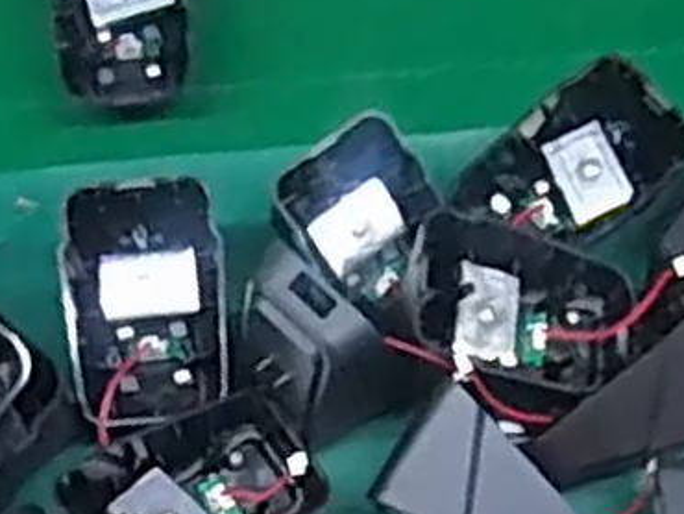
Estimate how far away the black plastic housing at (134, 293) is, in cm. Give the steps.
Edge pixels: (124, 181), (148, 428)
Actual size ≈ 7.1 cm
Size in pixels = √((148 − 124)² + (428 − 181)²) = 248 px
Focal length ≈ 1310 px
Depth = focal length × actual size ÷ size in pixels = 1310 × 7.1 ÷ 248 = 37.5 cm
